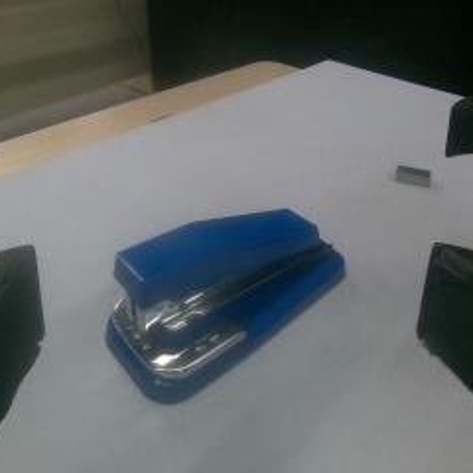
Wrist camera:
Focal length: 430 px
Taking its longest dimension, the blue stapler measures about 11.6 cm.
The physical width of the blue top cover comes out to 2.7 cm.
